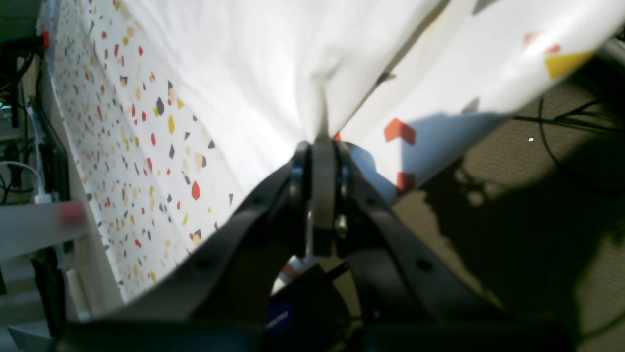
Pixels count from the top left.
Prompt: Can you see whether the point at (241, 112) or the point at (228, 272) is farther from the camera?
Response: the point at (241, 112)

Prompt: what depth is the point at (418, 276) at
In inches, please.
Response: approximately 2.4 in

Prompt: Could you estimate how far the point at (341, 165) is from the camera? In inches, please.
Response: approximately 4.0 in

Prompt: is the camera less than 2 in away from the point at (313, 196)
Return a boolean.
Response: false

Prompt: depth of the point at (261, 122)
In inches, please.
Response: approximately 6.2 in

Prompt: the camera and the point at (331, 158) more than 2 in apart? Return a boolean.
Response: true

